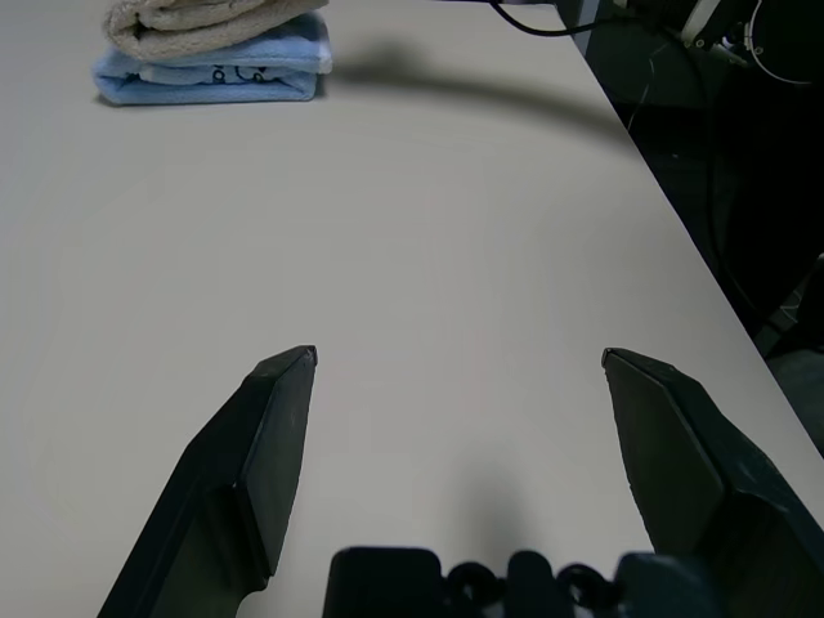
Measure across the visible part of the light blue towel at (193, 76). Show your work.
Physical size ≈ 18.3 cm
Endpoints: (101, 94), (329, 52)
Apparent size = √((329 − 101)² + (94 − 52)²) = 232 px
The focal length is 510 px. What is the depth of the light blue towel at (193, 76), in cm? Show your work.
Distance from the camera = focal length × physical size / apparent size = 510 × 18.3 / 232 = 40.2 cm
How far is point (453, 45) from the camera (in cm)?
53.5
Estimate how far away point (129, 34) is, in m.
0.359
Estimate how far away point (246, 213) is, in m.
0.299
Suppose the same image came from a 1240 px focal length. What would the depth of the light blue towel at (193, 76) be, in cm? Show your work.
Distance from the camera = focal length × physical size / apparent size = 1240 × 18.3 / 232 = 97.8 cm
